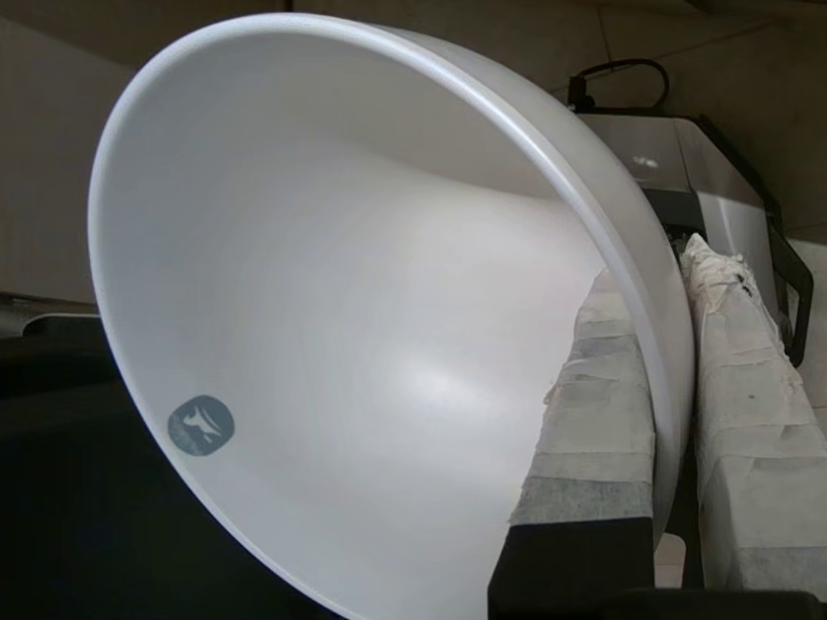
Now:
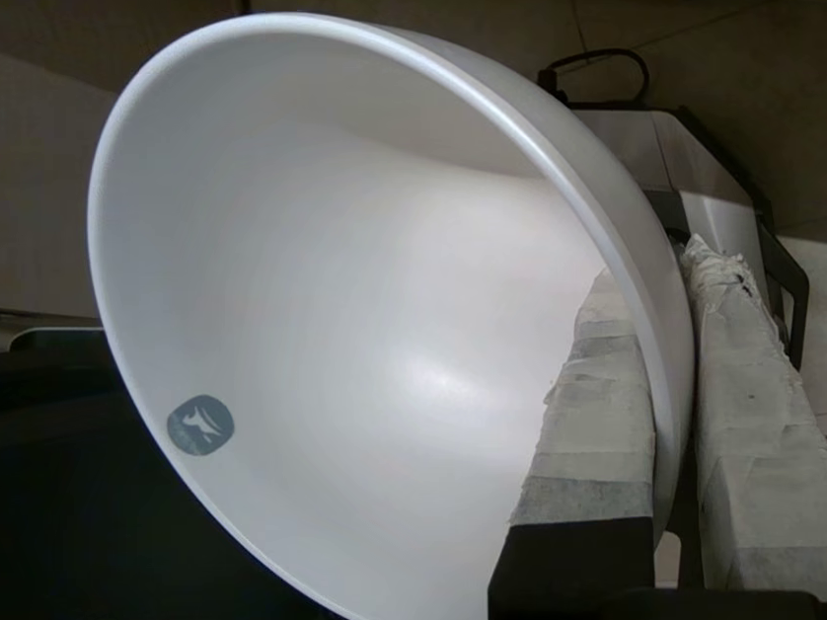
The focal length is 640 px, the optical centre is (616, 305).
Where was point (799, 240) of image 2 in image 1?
[805, 242]
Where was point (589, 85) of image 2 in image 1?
[613, 92]
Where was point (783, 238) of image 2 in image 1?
[790, 239]
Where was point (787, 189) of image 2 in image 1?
[794, 194]
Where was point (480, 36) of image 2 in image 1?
[511, 42]
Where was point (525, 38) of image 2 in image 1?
[554, 46]
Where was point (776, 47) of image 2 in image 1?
[788, 63]
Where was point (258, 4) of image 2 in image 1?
[300, 5]
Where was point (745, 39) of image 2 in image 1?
[760, 54]
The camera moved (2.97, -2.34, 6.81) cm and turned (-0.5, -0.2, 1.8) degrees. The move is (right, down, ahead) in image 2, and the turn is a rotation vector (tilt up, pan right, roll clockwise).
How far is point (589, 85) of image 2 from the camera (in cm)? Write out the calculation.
Same point in image 1: (613, 92)
Lens distortion: small
Without the rotation = (613, 92) rotated by (0.5, 0.2, -1.8) degrees = (608, 86)
Parallax in x = 608 - 589 = 19 px
Pixels from centre = 608 - 616 = -8 px
Depth = (focal length * move right - pixels from centre * move ahead) / parallax = (640 * 2.97 - (-8) * 6.81) / 19 = (1900.8 - (-54.48)) / 19 = 1955.28 / 19 = 102.9 cm
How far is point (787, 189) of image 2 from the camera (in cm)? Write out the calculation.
Same point in image 1: (794, 194)
Lens distortion: small
Without the rotation = (794, 194) rotated by (0.5, 0.2, -1.8) degrees = (793, 183)
Parallax in x = 793 - 787 = 6 px, too small to triangulate
Estimated depth ~ 99.8 cm
